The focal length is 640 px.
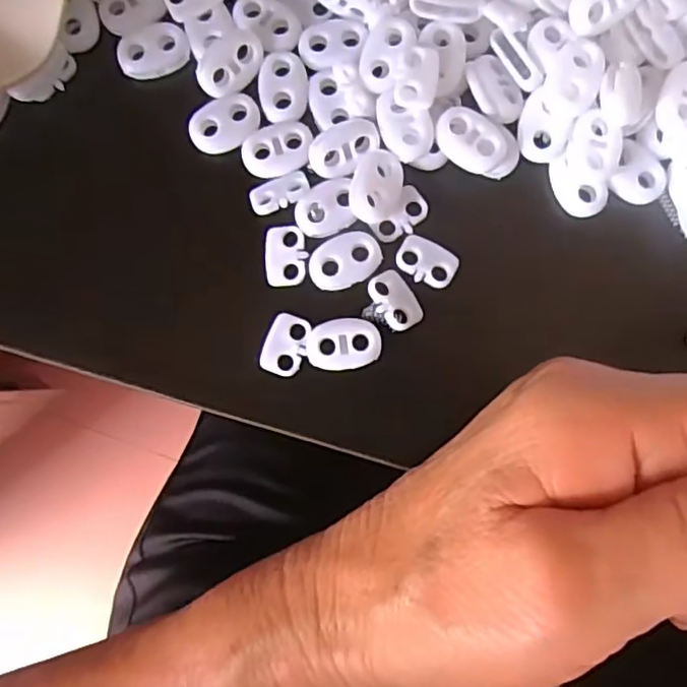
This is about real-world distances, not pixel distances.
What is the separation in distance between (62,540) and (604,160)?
118.6 centimetres

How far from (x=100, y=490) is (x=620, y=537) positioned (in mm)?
1128

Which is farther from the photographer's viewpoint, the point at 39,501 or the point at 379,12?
the point at 39,501

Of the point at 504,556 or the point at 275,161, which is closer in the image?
the point at 504,556

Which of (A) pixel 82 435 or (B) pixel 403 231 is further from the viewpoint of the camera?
(A) pixel 82 435

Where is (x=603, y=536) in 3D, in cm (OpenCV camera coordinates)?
(4.6, 3.4, 11.4)

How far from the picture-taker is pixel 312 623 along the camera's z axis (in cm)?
14.6

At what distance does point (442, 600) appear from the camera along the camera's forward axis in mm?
125

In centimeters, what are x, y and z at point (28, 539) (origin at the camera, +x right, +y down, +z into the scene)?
(-53.6, 33.3, 109.8)

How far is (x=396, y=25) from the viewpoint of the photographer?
0.637 feet

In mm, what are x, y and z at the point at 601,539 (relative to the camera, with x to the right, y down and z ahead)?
(45, 34, 114)

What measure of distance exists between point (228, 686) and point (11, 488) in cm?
99.7

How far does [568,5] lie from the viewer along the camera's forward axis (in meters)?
0.188

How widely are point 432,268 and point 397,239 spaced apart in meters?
0.014

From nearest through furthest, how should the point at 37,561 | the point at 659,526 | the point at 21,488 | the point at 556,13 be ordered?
the point at 659,526 < the point at 556,13 < the point at 21,488 < the point at 37,561

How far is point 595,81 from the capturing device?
0.604 feet

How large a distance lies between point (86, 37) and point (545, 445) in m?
0.185

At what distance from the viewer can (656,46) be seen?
18.8cm

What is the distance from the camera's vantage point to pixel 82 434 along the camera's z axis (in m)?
1.016

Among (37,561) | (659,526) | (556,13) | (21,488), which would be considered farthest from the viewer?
(37,561)

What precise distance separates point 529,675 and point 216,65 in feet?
0.593

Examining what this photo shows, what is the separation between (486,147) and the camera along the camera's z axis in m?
0.191

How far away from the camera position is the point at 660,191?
19.8 cm
